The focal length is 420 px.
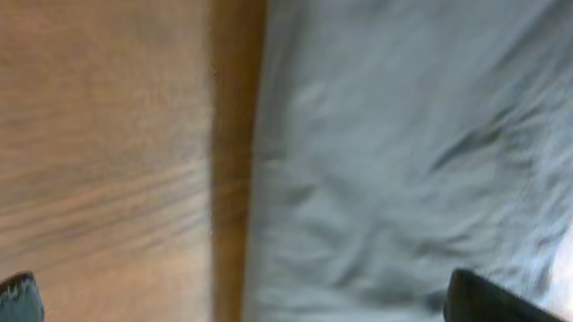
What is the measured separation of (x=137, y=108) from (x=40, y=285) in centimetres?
7.9

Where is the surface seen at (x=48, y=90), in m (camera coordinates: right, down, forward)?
(-0.078, -0.023, 0.129)

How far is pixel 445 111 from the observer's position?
0.233m

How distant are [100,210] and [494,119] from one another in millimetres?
225

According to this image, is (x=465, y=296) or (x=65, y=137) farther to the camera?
(x=65, y=137)

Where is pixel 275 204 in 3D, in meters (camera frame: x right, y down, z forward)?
(-0.006, 0.020, 0.193)

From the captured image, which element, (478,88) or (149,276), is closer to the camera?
(149,276)

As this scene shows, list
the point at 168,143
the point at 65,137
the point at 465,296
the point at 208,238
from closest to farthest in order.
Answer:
the point at 465,296 < the point at 65,137 < the point at 168,143 < the point at 208,238

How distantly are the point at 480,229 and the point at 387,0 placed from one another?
0.189 metres

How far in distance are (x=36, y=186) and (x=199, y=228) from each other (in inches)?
2.70

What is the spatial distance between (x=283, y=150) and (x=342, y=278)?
9.3cm

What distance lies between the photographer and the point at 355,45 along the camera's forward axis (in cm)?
18.2

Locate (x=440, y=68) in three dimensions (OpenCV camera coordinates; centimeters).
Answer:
(7.7, -4.7, 21.8)

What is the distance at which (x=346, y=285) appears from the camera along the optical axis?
242 mm

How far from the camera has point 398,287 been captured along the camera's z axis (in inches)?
10.63

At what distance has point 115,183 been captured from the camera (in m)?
0.154

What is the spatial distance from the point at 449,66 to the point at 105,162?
17.4 centimetres

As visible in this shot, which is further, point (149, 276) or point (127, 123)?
point (149, 276)

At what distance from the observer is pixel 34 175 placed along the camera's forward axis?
13.7 centimetres

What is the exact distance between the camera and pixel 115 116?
0.471ft

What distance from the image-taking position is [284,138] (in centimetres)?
18.3

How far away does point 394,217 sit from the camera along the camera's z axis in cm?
24.5

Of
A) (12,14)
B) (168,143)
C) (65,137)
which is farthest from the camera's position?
(168,143)
